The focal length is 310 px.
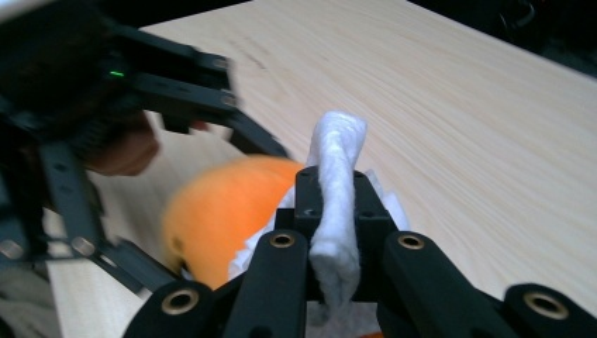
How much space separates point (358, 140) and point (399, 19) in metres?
0.460

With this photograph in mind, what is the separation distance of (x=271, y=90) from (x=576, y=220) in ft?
1.010

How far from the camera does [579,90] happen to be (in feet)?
1.208

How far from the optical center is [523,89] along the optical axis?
0.367m

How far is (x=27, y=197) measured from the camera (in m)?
0.122

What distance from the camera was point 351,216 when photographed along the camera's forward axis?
7.9 centimetres

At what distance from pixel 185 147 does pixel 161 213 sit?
7.5cm

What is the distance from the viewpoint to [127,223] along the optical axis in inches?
9.25

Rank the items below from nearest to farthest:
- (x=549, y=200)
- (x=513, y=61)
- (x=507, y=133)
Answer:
(x=549, y=200)
(x=507, y=133)
(x=513, y=61)

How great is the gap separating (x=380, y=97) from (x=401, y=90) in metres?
0.031

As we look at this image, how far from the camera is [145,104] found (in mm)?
148

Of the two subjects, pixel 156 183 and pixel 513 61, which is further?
pixel 513 61

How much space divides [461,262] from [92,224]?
22.6 centimetres

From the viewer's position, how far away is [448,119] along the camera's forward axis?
327mm

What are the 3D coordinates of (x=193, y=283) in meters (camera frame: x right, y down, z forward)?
(-0.020, 0.022, 0.058)

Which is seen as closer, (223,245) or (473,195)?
(223,245)

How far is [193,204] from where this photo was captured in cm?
11.9

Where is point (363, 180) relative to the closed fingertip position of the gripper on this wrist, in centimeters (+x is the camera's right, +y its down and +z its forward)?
(1.2, -0.3, -1.7)

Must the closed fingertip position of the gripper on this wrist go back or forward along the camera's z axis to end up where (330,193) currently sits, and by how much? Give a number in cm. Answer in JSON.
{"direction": "back", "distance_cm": 2.8}

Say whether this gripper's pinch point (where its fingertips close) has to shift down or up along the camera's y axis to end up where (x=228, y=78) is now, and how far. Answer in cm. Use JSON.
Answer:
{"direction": "up", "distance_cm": 5.6}

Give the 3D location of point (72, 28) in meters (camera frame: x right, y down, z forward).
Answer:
(-0.090, -0.056, 0.121)

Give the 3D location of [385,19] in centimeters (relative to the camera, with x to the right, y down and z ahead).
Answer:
(14.1, -24.3, 49.4)

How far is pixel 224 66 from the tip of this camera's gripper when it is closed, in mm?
93

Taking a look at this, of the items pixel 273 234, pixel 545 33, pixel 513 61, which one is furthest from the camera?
pixel 545 33

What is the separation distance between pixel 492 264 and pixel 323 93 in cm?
23.4

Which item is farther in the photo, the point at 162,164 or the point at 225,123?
the point at 162,164

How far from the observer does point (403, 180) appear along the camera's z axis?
269mm
